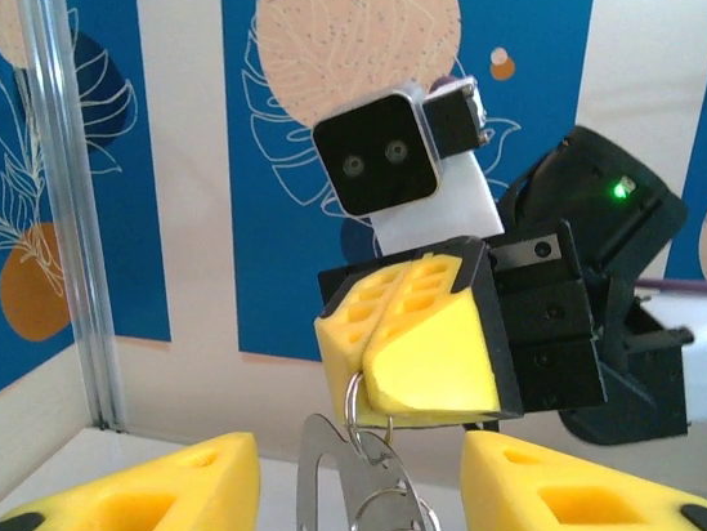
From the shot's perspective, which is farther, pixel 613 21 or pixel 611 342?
pixel 613 21

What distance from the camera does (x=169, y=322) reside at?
0.758m

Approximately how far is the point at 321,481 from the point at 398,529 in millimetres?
605

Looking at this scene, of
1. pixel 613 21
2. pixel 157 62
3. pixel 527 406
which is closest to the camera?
pixel 527 406

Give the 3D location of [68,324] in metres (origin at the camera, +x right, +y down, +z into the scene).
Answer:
(-0.422, 0.087, 0.745)

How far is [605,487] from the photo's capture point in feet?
0.230

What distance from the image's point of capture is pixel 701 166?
546 mm

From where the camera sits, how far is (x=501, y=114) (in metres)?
0.573

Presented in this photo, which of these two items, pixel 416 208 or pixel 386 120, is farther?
pixel 416 208

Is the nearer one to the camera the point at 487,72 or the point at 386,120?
the point at 386,120

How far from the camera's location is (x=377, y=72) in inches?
23.16

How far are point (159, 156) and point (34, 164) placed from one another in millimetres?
161

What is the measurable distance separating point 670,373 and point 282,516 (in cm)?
50.7

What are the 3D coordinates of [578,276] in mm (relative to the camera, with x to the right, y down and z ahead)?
(82, 4, 183)

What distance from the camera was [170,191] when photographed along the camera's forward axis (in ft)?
2.267

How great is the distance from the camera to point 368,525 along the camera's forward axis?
0.117m

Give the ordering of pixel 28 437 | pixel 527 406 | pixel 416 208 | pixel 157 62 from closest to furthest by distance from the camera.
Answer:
pixel 527 406
pixel 416 208
pixel 157 62
pixel 28 437

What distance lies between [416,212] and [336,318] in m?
0.070

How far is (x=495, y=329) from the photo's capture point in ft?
0.501

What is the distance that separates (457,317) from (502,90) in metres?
0.500

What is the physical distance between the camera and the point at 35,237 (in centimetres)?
67.2

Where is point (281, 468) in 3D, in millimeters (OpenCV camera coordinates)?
(-99, 280, 695)

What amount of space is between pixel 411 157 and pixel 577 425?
16.3 cm
